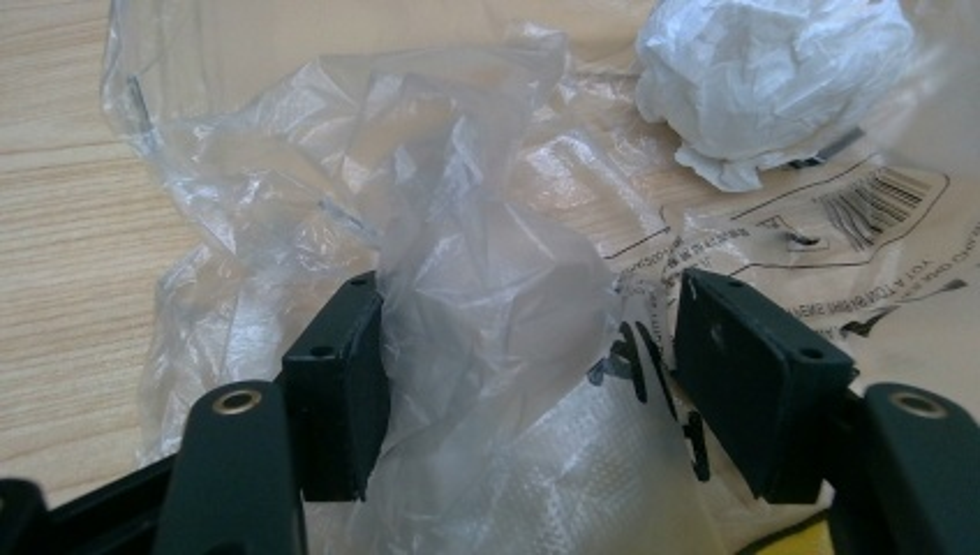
Operator: I'm about to grab the barcode at pixel x=877, y=202. How wide is it? (in inches) Return JSON.
Robot: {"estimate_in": 0.5}
Operator: Now find how far the plastic bag at pixel x=770, y=72 is from the barcode at pixel x=877, y=202. (in inches) Return JSON.
Robot: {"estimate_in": 1.5}
